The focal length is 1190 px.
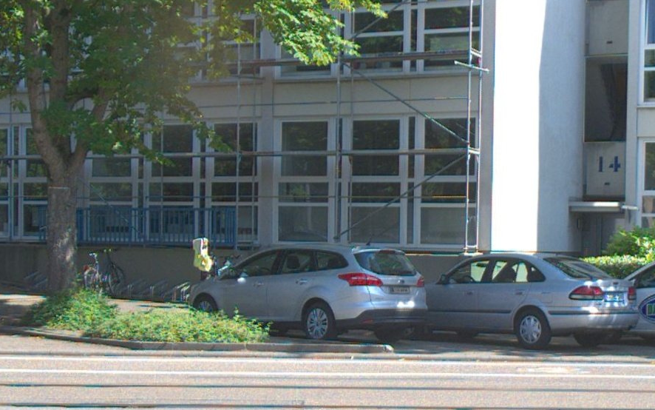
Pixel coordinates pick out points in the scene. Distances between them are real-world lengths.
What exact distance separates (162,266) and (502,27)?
367 inches

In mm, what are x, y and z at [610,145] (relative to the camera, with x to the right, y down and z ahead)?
(7860, -1579, 32901)

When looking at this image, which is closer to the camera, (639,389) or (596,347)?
(639,389)

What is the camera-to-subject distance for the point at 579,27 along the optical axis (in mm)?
32749

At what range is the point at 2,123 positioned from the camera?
3218 cm

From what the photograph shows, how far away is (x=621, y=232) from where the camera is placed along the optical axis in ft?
95.2

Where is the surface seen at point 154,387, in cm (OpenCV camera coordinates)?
(-179, 179, 1238)

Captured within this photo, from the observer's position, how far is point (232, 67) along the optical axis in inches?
1136

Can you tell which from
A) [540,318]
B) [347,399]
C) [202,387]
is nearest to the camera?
[347,399]

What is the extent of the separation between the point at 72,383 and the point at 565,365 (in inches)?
251

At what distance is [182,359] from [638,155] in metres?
19.0

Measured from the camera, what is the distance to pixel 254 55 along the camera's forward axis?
94.3ft

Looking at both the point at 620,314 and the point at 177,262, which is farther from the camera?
the point at 177,262

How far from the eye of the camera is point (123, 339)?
1706 centimetres

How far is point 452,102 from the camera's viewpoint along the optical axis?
26615mm

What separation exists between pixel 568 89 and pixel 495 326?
1461 cm

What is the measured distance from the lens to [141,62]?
74.5 feet

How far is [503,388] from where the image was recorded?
41.3 feet

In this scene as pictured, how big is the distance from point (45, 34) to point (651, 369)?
11.5 meters

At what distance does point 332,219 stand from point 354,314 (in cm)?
1036

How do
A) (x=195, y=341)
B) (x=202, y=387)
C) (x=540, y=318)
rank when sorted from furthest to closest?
(x=540, y=318) → (x=195, y=341) → (x=202, y=387)

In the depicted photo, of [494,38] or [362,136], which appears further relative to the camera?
[362,136]

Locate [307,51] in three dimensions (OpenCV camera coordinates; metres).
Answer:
(-0.37, -2.73, 22.60)
